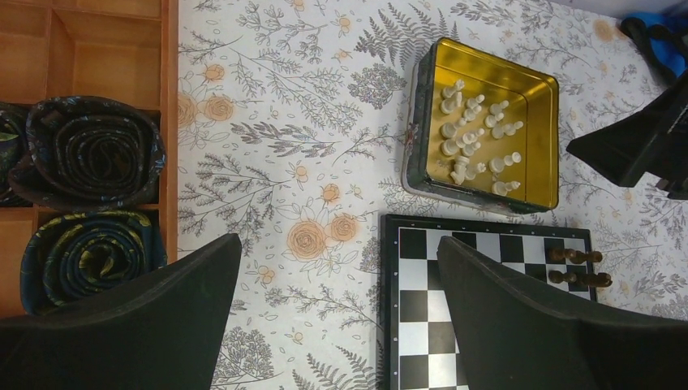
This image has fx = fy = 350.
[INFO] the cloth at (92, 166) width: 9.2 cm
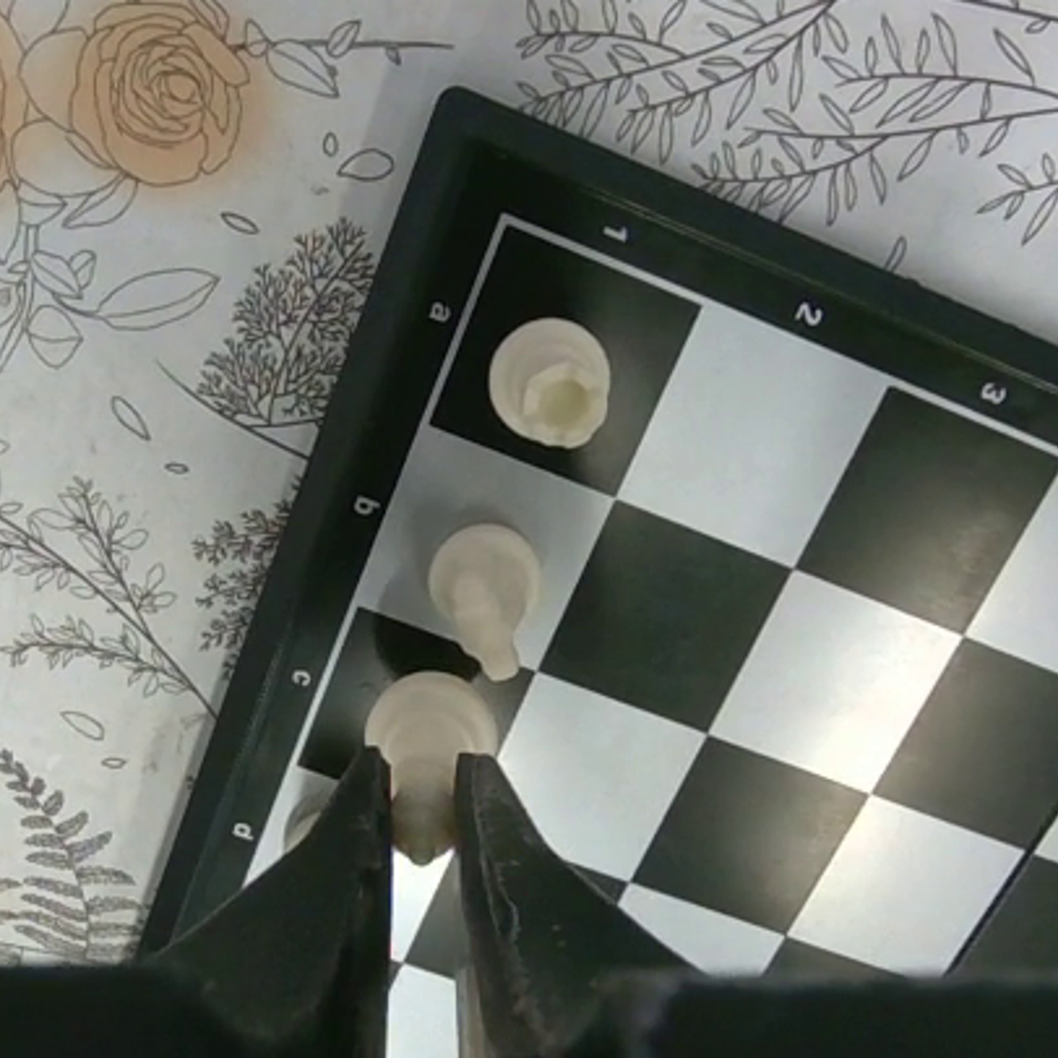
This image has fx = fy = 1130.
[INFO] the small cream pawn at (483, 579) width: 1.7 cm
